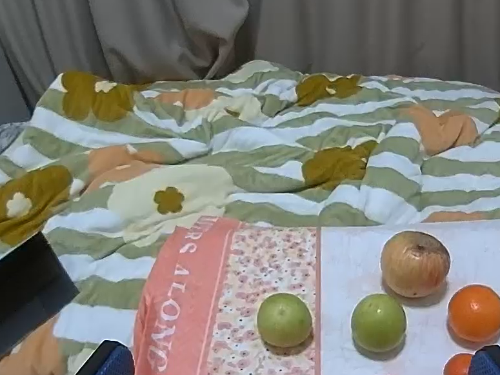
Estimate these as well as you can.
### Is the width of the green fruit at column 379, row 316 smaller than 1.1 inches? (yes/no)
No.

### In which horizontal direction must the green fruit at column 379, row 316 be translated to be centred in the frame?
Left.

